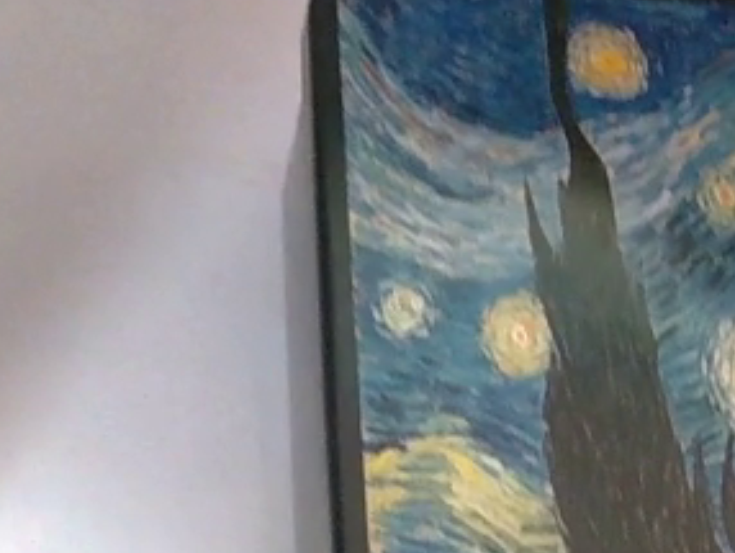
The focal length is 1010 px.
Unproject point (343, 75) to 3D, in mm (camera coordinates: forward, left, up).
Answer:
(192, 4, 37)

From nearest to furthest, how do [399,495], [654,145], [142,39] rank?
[399,495] → [654,145] → [142,39]

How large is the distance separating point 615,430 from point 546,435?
0.013 m

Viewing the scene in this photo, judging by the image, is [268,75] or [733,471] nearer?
[733,471]

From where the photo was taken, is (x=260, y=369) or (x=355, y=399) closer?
(x=355, y=399)

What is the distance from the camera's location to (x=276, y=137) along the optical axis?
0.281m

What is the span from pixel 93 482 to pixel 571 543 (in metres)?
0.123

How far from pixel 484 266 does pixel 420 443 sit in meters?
0.035

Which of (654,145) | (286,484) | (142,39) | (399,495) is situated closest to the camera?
(399,495)

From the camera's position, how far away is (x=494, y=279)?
18.3 centimetres

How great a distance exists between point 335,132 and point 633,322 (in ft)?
0.212

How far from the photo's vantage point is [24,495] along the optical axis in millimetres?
239

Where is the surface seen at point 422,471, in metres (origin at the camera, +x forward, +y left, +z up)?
(0.168, -0.009, -0.033)

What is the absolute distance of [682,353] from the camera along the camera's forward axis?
18.3 cm

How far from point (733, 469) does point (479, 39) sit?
9.6 centimetres

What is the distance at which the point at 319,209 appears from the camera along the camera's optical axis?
18.3 centimetres

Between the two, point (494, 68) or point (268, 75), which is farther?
point (268, 75)

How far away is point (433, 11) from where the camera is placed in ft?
0.659

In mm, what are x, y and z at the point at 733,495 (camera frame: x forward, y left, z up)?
(175, -67, -40)

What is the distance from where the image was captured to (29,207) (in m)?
0.264

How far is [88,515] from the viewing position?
0.786 feet

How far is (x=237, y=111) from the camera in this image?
0.282m
